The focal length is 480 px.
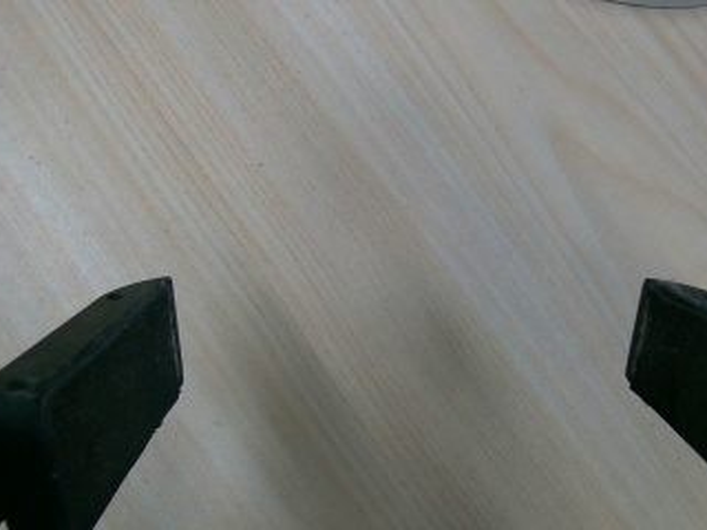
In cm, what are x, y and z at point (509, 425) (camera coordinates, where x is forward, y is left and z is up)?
(13.3, -4.4, -4.5)

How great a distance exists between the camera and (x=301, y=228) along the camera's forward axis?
13.3 centimetres

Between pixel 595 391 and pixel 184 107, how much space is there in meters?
0.142

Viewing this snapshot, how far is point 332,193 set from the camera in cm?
13.5

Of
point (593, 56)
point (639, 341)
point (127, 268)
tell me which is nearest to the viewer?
point (639, 341)

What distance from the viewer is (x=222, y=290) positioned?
13.0 centimetres

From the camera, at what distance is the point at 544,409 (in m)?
0.135

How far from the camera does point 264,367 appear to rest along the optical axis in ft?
0.421

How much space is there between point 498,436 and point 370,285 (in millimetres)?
55

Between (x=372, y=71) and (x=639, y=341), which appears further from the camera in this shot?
(x=372, y=71)

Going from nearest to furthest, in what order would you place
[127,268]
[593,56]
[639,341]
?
[639,341]
[127,268]
[593,56]

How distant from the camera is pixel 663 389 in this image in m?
0.084

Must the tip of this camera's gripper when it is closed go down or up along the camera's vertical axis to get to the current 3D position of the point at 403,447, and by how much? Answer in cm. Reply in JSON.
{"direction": "down", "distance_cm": 4.3}

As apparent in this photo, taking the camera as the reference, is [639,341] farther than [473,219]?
No

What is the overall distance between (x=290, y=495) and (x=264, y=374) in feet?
0.106

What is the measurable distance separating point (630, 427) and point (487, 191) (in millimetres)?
80

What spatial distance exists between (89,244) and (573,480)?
5.80 inches

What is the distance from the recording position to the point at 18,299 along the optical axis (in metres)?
0.124

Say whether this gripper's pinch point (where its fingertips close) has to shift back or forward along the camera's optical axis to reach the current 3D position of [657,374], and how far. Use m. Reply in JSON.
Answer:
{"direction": "back", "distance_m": 0.027}

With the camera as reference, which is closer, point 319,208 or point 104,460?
point 104,460

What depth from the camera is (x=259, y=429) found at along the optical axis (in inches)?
4.98

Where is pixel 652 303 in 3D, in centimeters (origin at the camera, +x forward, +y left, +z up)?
(8.5, -5.4, -0.7)

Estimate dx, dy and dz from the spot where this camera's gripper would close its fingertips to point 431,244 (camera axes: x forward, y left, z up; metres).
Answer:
(0.024, -0.012, 0.012)

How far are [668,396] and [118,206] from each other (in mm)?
133

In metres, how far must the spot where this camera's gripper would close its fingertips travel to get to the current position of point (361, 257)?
0.025

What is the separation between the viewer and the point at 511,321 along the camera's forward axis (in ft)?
0.448

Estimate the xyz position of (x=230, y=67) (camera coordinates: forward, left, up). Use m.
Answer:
(0.137, 0.035, 0.056)
